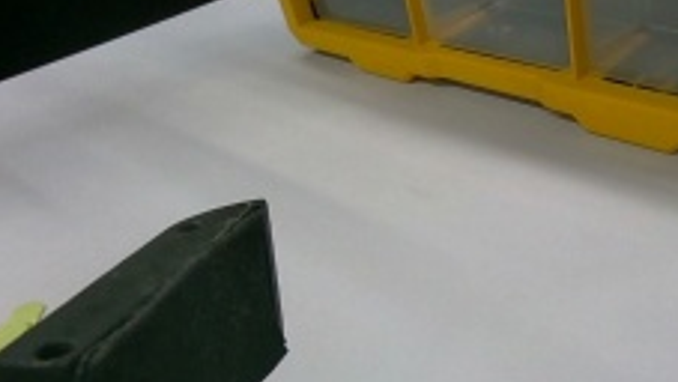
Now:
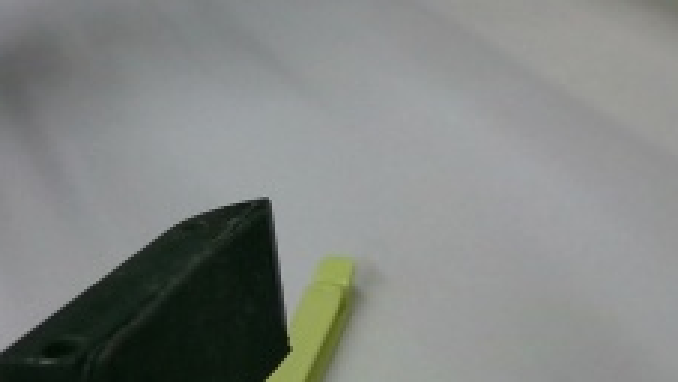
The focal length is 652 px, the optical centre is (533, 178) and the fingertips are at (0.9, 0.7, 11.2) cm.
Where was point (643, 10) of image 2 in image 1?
[342, 106]
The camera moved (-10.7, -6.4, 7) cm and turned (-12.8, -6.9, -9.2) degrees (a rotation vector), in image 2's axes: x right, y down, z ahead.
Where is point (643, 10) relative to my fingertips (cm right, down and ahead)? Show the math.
Match in image 1: (342, 106)
Lens distortion: small
Without the rotation = (342, 106) rotated by (12.8, 6.9, 9.2) degrees = (443, -68)
Shift in x = 443 - 643 = -200 px
Pixels from centre = 443 - 533 = -90 px
Depth = (focal length * move right - pixels from centre * move ahead) / shift = (652 * (-10.7) - (-90) * 7) / (-200) = (-6976.4 - (-630)) / (-200) = -6346.4 / (-200) = 31.7 cm
Right of the camera = (x - centre x) * depth / focal length = (643 - 533) * 31.7 / 652 = 5.3 cm
Down from the camera = (y - centre y) * depth / focal length = (10 - 178) * 31.7 / 652 = -8.2 cm
Offset = (right, down, depth) - fingertips = (5.3, -8.2, 31.7) - (0.9, 0.7, 11.2) = (4.4, -8.9, 20.5) cm
Between the fingers? no
